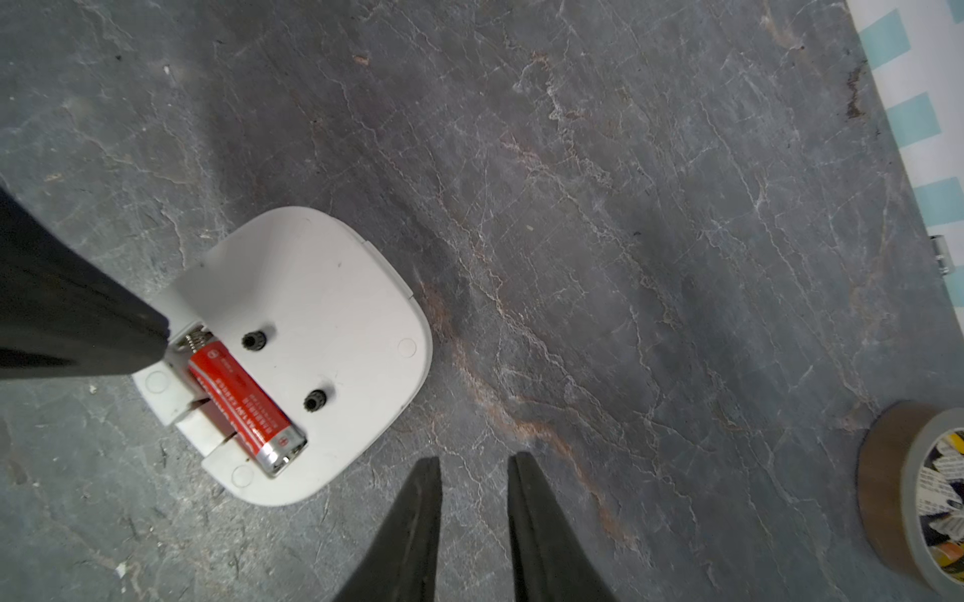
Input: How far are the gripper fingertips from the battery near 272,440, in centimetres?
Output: 7.8
